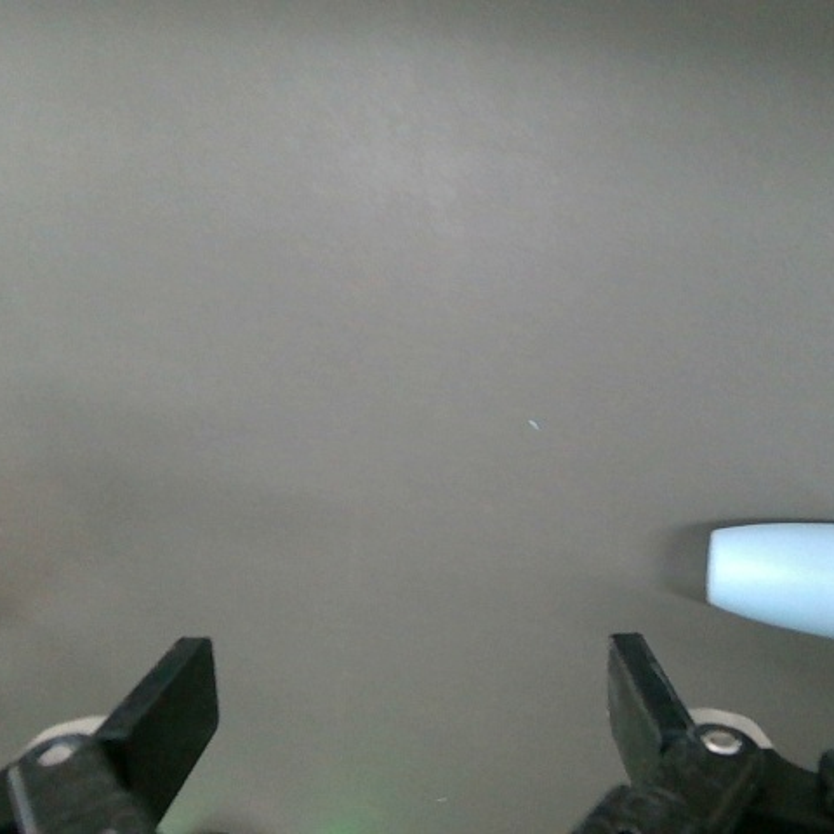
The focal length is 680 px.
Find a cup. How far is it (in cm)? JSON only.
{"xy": [805, 581], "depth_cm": 42.6}
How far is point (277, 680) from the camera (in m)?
0.616
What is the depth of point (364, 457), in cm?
55.7
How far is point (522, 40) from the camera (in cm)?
47.6
